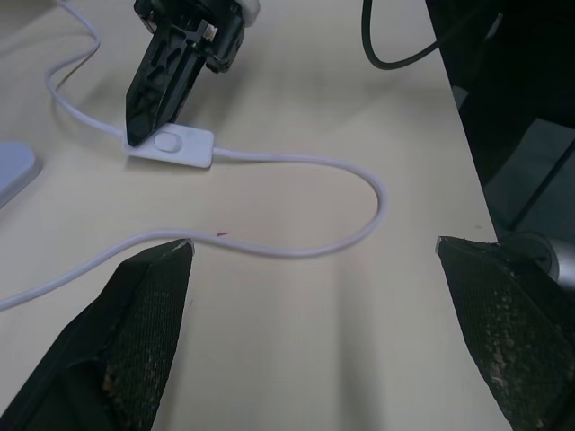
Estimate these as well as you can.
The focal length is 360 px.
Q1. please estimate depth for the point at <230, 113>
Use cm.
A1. Around 28.2 cm

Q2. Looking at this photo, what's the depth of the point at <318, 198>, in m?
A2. Around 0.229 m

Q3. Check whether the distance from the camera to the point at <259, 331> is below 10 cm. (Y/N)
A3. N

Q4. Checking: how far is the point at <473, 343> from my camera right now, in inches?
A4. Around 3.3 in

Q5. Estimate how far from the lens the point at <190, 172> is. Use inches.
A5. Around 9.4 in

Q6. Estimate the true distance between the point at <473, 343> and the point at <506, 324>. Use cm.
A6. Around 1.5 cm

